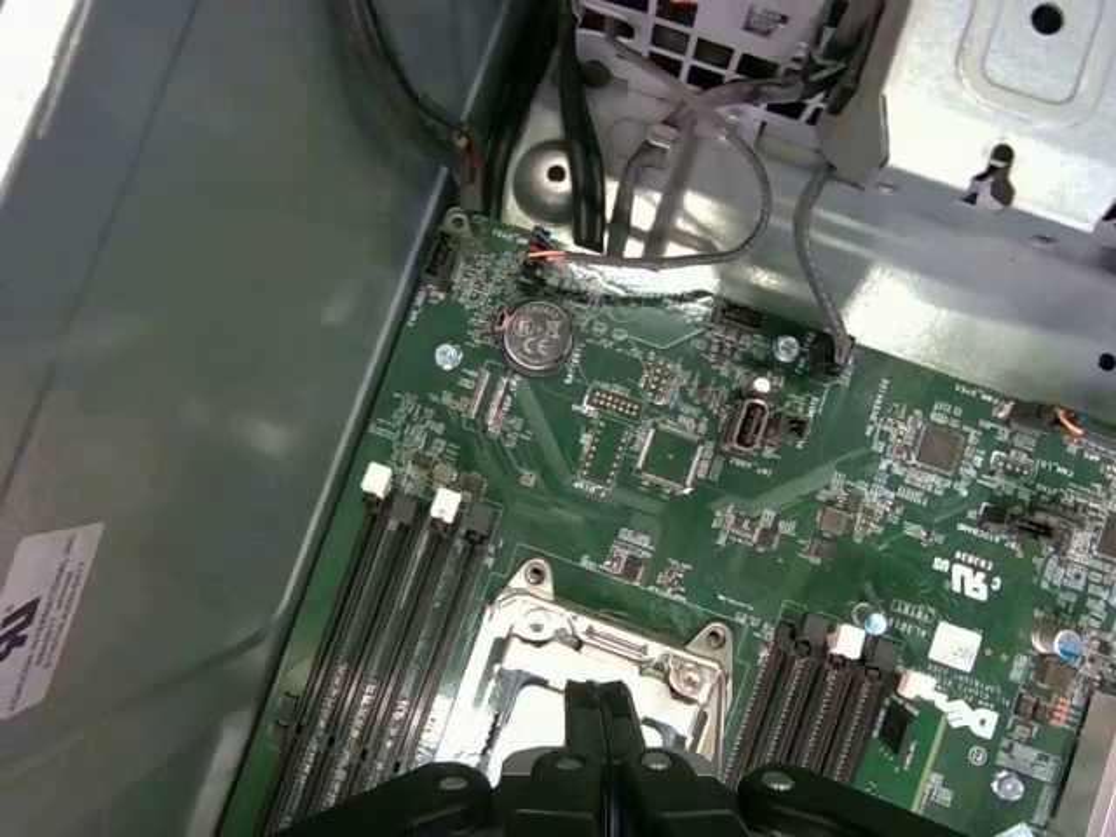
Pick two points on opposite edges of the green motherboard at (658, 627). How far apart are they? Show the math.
Actual span: about 22.6 cm
Endpoints: (333, 518), (1069, 765)
Span in the image = sqrt((1069 - 333)^2 + (765 - 518)^2) = 776 px
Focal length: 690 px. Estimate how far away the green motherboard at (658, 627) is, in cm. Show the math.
Distance from the camera = focal length * actual span / span in the image = 690 * 22.6 / 776 = 20.1 cm
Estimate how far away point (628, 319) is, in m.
0.207
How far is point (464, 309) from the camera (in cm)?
20.9
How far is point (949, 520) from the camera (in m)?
0.201
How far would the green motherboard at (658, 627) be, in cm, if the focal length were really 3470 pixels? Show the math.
Distance from the camera = focal length * actual span / span in the image = 3470 * 22.6 / 776 = 101.1 cm
